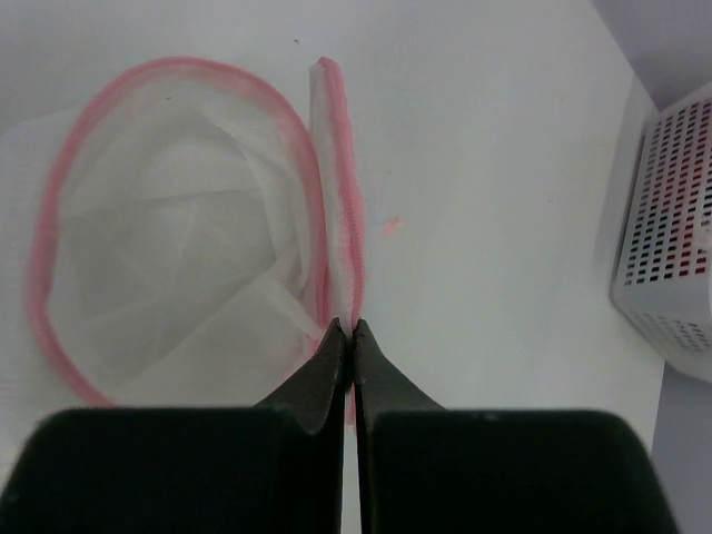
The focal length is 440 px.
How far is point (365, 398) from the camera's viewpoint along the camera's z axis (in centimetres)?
8.2

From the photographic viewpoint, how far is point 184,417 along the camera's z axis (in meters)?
0.034

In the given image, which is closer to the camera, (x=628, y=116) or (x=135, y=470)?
(x=135, y=470)

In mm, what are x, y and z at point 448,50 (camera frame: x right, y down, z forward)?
(79, -181, 360)

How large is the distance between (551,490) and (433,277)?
30.0cm

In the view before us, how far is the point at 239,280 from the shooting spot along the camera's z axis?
24.6cm

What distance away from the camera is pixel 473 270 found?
1.155 feet

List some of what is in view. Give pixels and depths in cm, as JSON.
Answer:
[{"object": "laundry bag", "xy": [167, 239], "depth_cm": 22.6}]

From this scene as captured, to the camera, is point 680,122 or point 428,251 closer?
point 428,251

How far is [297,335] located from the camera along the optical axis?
0.262 m

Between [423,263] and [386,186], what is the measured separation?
62 millimetres

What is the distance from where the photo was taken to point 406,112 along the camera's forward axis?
32.7cm

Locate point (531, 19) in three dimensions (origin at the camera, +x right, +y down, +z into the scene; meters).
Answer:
(0.178, -0.250, 0.433)

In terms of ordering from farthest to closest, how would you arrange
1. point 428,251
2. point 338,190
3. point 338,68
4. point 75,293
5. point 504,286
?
point 504,286
point 428,251
point 338,68
point 75,293
point 338,190

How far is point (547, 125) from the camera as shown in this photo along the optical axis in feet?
1.418

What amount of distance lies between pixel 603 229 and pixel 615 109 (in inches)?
6.30

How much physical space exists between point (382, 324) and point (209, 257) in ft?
0.403

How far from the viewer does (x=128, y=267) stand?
0.215 metres
